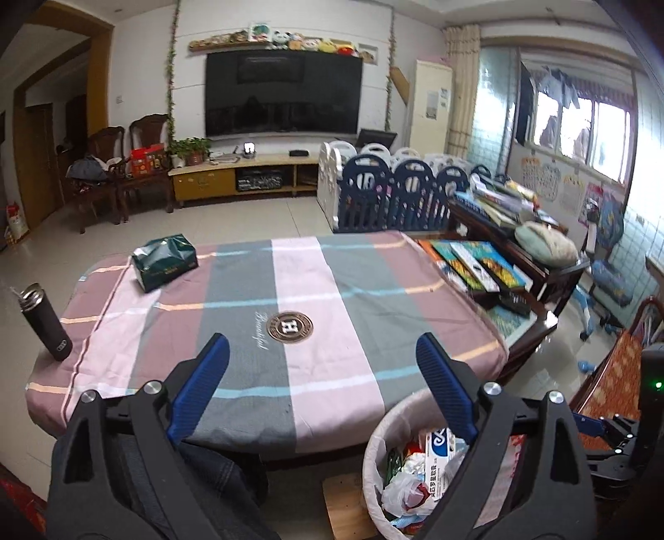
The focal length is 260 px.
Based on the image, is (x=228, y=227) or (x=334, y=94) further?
(x=334, y=94)

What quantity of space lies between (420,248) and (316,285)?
0.344 metres

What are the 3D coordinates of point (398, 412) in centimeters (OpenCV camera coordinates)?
(10.9, 20.5, 30.6)

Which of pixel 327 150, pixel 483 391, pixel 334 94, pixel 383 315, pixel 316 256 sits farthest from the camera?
pixel 334 94

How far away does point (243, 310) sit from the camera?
485 mm

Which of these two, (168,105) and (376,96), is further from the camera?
(376,96)

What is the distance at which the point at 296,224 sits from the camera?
1.992m

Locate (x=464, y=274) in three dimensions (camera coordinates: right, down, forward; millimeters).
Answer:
(364, 19, 576)

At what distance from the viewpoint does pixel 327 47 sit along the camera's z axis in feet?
6.474

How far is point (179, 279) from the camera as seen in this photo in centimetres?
54.3

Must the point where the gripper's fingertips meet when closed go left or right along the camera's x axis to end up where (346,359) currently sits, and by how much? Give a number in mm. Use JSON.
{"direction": "right", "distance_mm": 42}

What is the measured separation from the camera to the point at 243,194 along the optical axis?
2.469m

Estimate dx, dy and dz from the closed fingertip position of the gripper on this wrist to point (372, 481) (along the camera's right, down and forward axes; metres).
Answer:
(0.063, 0.225, 0.093)

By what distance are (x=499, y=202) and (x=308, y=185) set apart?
2040 millimetres

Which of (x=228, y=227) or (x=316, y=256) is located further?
(x=228, y=227)

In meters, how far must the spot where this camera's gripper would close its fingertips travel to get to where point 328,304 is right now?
0.386

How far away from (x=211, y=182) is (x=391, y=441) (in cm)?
243.5

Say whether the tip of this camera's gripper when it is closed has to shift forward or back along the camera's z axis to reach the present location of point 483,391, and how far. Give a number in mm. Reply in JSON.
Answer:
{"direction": "back", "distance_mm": 61}

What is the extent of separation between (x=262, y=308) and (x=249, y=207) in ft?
6.496

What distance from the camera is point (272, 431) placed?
28.7 cm

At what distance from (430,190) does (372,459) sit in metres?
1.933

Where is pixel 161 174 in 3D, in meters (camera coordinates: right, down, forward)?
(-1.516, -0.877, 1.964)

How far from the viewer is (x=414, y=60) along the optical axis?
222.4 centimetres

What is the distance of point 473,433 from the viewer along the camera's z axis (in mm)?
58

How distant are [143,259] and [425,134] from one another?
2.884 meters

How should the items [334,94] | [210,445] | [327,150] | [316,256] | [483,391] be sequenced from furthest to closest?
[334,94]
[327,150]
[316,256]
[210,445]
[483,391]

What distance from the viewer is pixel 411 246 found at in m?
0.718
